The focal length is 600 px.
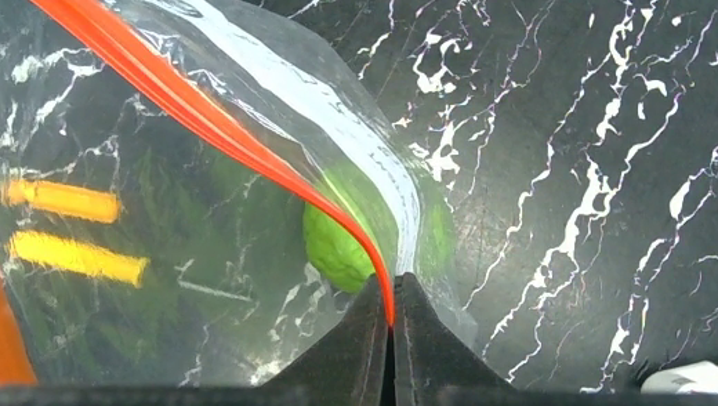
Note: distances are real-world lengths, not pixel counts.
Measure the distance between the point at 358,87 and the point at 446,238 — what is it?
0.110 meters

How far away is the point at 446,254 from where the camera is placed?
376 mm

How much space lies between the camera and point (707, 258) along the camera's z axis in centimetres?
38.0

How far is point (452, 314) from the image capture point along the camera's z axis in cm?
37.5

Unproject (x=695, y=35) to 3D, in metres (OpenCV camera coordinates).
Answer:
(0.229, -0.114, 0.391)

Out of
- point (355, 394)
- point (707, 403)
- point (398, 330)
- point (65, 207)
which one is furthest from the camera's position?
point (65, 207)

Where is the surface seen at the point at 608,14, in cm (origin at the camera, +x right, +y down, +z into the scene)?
(16.8, -12.7, 39.2)

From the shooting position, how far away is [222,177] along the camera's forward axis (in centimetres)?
37.8

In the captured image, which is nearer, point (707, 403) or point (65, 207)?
point (707, 403)

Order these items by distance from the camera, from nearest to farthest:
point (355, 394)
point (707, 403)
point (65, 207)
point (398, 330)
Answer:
point (707, 403)
point (355, 394)
point (398, 330)
point (65, 207)

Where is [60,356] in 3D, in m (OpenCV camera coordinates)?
(-0.179, 0.093, 0.370)

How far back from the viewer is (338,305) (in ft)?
1.239

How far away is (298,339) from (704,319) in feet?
0.868

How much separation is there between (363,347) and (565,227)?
0.314m

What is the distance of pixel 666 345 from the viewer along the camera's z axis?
0.376 m

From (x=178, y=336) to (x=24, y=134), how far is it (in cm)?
15.2

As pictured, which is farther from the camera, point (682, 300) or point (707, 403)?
point (682, 300)

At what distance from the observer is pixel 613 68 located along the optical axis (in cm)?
38.9

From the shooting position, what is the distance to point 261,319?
376 mm

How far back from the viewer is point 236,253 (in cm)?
37.7

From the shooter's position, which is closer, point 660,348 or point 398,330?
point 398,330

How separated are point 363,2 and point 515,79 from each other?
11.1 cm

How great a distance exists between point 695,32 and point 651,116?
2.66 inches
